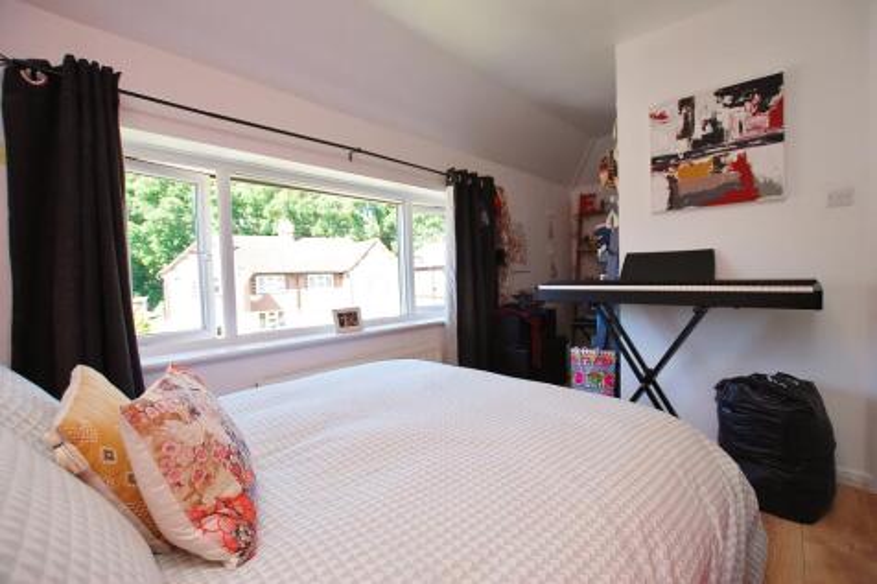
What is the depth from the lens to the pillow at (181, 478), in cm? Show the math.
Edges: (154, 381), (241, 565)
True size parallel to the image plane ~ 44.5 cm
Size in pixels = sqrt((241 - 154)**2 + (565 - 381)**2) = 204 px
Focal length ~ 360 px
Depth = focal length * true size / size in pixels = 360 * 44.5 / 204 = 78.5 cm
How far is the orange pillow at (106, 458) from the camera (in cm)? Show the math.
Edges: (46, 434), (169, 546)
True size parallel to the image plane ~ 36.8 cm
Size in pixels = sqrt((169 - 46)**2 + (546 - 434)**2) = 166 px
Depth = focal length * true size / size in pixels = 360 * 36.8 / 166 = 79.8 cm
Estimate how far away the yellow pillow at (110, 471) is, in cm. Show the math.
Edges: (46, 435), (168, 546)
True size parallel to the image plane ~ 36.6 cm
Size in pixels = sqrt((168 - 46)**2 + (546 - 435)**2) = 165 px
Depth = focal length * true size / size in pixels = 360 * 36.6 / 165 = 79.9 cm
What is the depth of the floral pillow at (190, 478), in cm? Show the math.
Edges: (151, 385), (240, 564)
True size parallel to the image plane ~ 44.0 cm
Size in pixels = sqrt((240 - 151)**2 + (564 - 385)**2) = 200 px
Depth = focal length * true size / size in pixels = 360 * 44.0 / 200 = 79.2 cm
